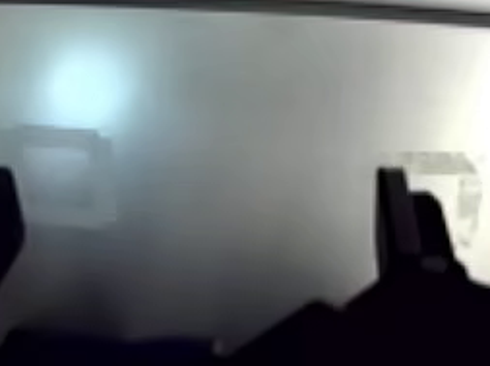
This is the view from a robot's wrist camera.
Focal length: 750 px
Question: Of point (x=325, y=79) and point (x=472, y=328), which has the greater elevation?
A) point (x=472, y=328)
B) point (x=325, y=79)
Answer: A

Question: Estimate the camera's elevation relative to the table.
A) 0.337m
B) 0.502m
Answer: B

